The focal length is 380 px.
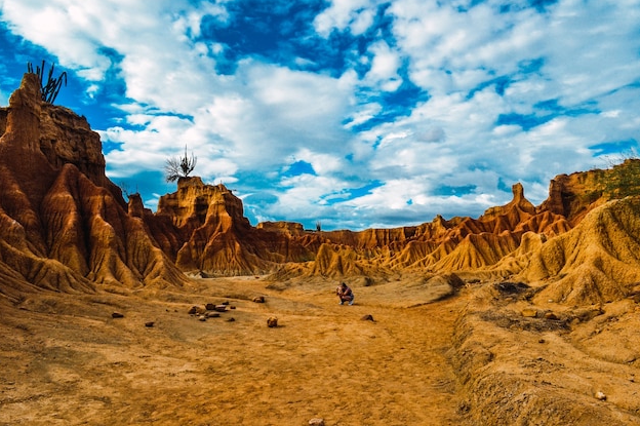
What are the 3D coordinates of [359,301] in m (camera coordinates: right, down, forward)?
(2.99, 6.69, 28.81)

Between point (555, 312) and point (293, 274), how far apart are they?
37088 millimetres

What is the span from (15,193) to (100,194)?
19.3 feet

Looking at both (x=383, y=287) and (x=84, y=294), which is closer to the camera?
(x=84, y=294)

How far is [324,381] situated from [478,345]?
4.49 meters

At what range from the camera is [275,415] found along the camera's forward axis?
7858 mm

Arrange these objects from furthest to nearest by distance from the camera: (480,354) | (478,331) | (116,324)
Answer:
(116,324) > (478,331) > (480,354)

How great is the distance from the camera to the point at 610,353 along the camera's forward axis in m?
8.66

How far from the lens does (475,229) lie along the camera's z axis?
74875 mm

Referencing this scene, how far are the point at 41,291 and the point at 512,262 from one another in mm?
41780

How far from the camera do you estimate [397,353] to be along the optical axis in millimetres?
12764

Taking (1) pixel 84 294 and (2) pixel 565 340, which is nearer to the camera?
(2) pixel 565 340

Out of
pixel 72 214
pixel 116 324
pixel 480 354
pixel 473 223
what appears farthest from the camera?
pixel 473 223

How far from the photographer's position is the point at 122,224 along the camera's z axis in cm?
3209

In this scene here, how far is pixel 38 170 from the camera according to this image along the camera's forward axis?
1181 inches

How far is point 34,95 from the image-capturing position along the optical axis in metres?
29.8

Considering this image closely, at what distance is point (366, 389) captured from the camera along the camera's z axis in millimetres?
9264

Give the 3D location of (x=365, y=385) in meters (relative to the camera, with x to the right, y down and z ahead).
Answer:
(1.15, 4.33, 9.55)

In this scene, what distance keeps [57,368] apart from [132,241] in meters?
23.1

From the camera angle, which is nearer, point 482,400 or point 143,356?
point 482,400

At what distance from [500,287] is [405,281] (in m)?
15.3

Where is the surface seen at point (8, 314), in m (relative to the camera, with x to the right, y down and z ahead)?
(-10.47, 3.42, 12.79)

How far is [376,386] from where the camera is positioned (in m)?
9.48
